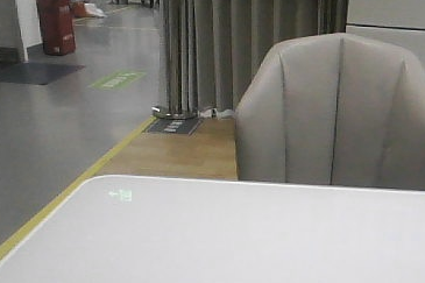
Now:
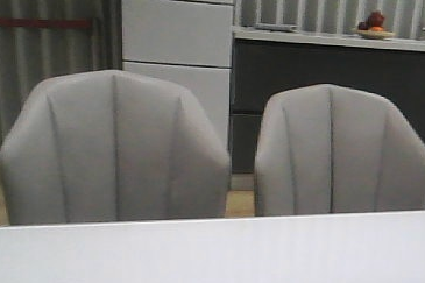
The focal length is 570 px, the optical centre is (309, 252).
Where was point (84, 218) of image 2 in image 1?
[300, 178]
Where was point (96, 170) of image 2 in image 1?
[316, 133]
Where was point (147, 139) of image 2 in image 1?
[367, 104]
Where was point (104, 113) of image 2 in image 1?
[329, 77]
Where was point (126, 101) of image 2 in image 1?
[351, 66]
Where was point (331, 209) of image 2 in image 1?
out of view
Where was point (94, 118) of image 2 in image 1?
[320, 81]
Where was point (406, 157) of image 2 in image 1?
out of view
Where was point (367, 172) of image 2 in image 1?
out of view
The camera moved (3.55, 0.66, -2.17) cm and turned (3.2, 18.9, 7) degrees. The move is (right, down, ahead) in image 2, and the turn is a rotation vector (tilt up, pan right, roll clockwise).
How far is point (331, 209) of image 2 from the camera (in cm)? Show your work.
Same point in image 1: out of view, so can't triangulate
Depth by eye ≈ 152.4 cm
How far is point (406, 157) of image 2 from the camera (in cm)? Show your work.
Same point in image 1: out of view, so can't triangulate
Depth by eye ≈ 146.6 cm
